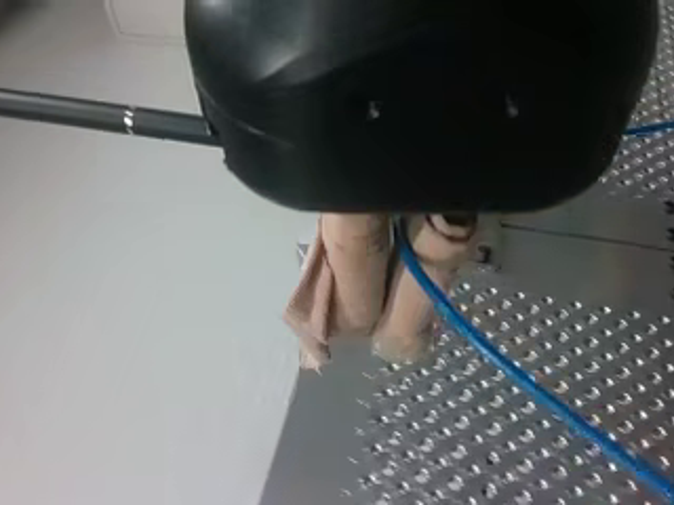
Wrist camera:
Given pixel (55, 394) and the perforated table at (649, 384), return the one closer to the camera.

the perforated table at (649, 384)

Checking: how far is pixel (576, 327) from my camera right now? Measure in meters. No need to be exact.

0.45 meters

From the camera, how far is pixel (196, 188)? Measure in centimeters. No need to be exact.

150 centimeters

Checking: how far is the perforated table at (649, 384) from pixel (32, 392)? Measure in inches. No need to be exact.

43 inches

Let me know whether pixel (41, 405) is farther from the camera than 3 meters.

no

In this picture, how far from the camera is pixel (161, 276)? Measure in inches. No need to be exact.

52 inches

